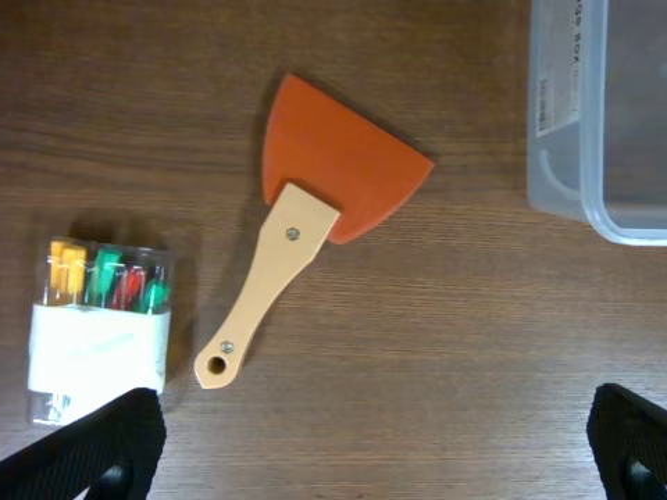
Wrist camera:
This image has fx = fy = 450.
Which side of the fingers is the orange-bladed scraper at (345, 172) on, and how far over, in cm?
1.9 cm to the left
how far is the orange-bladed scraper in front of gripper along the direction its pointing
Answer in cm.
17.9 cm
